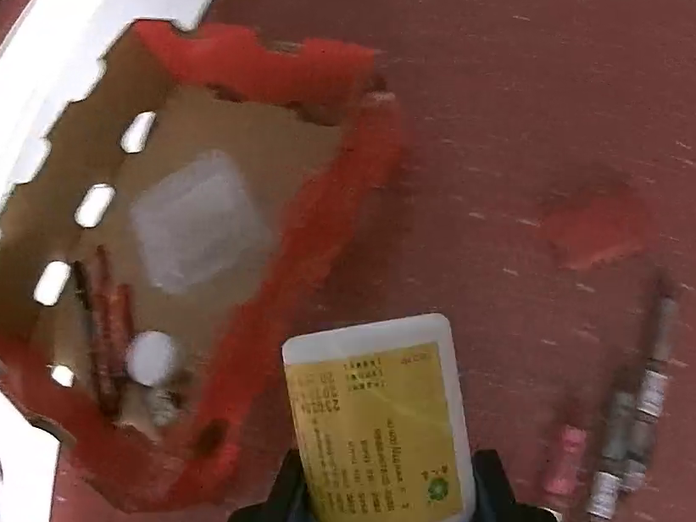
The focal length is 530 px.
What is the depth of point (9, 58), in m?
1.127
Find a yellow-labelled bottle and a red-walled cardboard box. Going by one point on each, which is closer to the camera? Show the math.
Yellow-labelled bottle: at (375, 395), depth: about 9.3 cm
Red-walled cardboard box: at (304, 119), depth: about 37.7 cm
Compare the depths: 9.3 < 37.7
Answer: yellow-labelled bottle
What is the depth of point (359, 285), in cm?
33.7
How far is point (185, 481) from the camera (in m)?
0.276
